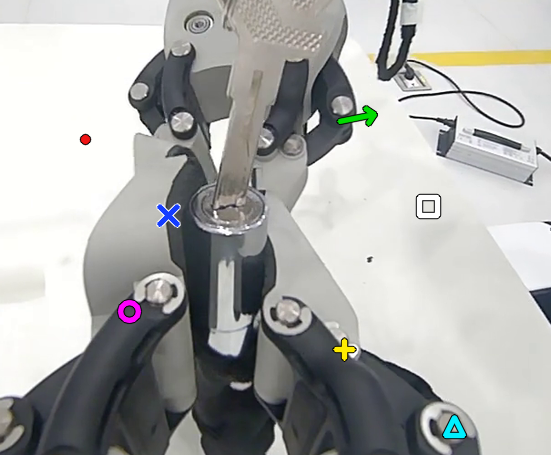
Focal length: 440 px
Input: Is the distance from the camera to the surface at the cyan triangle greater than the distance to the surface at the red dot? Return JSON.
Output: {"value": false}
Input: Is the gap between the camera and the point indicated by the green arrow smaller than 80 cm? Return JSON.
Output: {"value": true}
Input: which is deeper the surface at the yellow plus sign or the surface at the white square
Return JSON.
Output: {"value": "surface at the white square"}
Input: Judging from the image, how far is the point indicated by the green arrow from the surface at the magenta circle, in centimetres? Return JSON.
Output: {"value_cm": 45.8}
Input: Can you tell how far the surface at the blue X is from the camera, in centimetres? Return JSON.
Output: {"value_cm": 9.8}
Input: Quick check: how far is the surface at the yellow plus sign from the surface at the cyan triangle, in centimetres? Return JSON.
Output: {"value_cm": 2.2}
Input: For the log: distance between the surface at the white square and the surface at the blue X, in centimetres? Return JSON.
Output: {"value_cm": 35.8}
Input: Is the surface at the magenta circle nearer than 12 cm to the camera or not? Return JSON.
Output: {"value": true}
